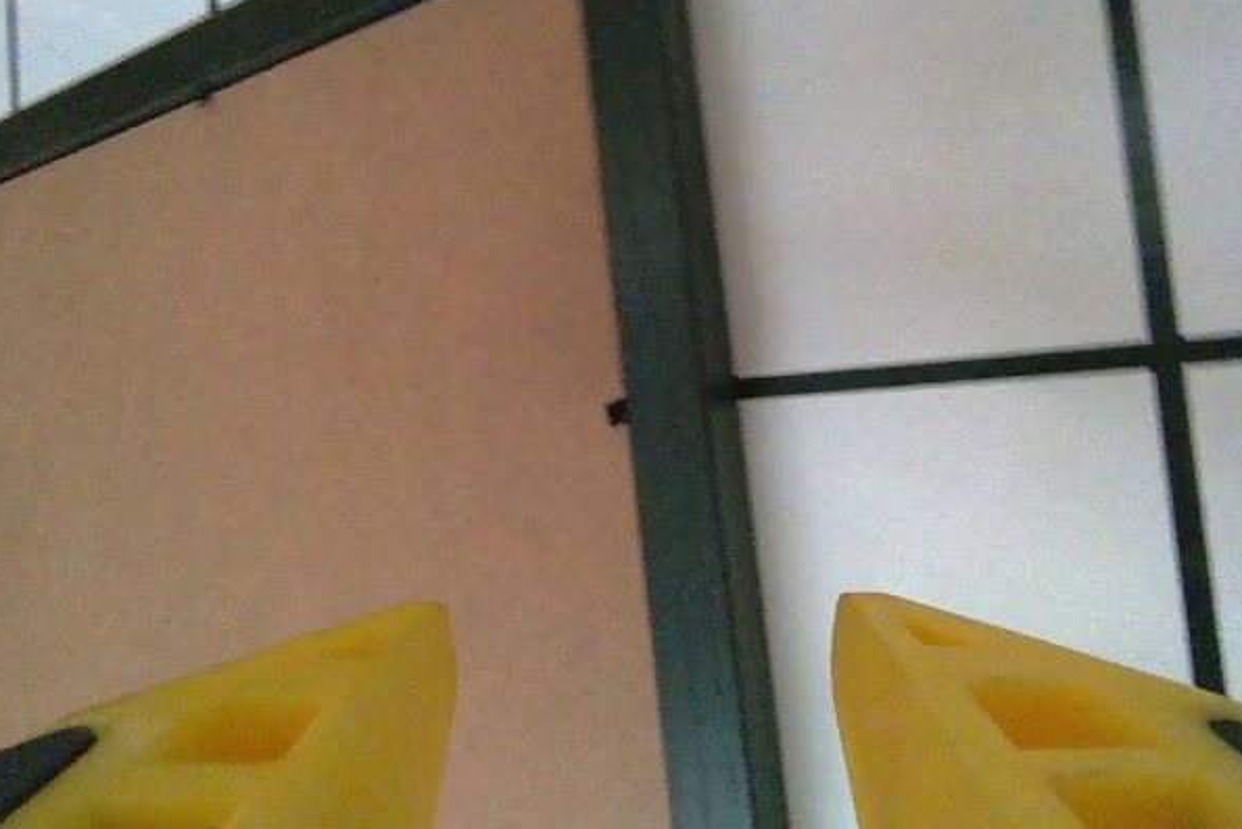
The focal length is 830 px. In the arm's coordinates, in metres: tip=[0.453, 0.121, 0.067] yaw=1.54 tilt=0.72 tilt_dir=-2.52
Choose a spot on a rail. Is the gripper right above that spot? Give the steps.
Rail: at (675, 454)
Going straight down, the gripper lands at: (787, 562)
Offset right in the picture ~ -0.019 m
Offset up in the picture ~ 0.017 m
Picture right, in the arm's axes = (cos(yaw), sin(yaw)) = (cos(1.54), sin(1.54)) = (0.031, 1.000)
Picture up, in the arm's axes = (-sin(yaw), cos(yaw)) = (-1.000, 0.031)
Move = offset right * picture right + offset up * picture up = -0.019 * (0.031, 1.000) + 0.017 * (-1.000, 0.031) = (-0.018, -0.018) m
Target = tip + move = (0.453, 0.121) + (-0.018, -0.018) = (0.435, 0.103) m
Distance to move = sqrt((-0.018)**2 + (-0.018)**2) = 0.025 m
Lined up (within 0.02 m)? 0.025 >= 0.02, so no
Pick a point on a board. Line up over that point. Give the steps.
Board: at (270, 347)
Going straight down, the gripper lands at: (787, 562)
Offset right in the picture ~ -0.128 m
Offset up in the picture ~ 0.043 m
Picture right, in the arm's axes = (cos(yaw), sin(yaw)) = (cos(1.54), sin(1.54)) = (0.031, 1.000)
Picture up, in the arm's axes = (-sin(yaw), cos(yaw)) = (-1.000, 0.031)
Move = offset right * picture right + offset up * picture up = -0.128 * (0.031, 1.000) + 0.043 * (-1.000, 0.031) = (-0.047, -0.127) m
Target = tip + move = (0.453, 0.121) + (-0.047, -0.127) = (0.406, -0.006) m
Distance to move = sqrt((-0.047)**2 + (-0.127)**2) = 0.135 m
Lined up before moving (within 0.02 m)? 0.135 >= 0.02, so no
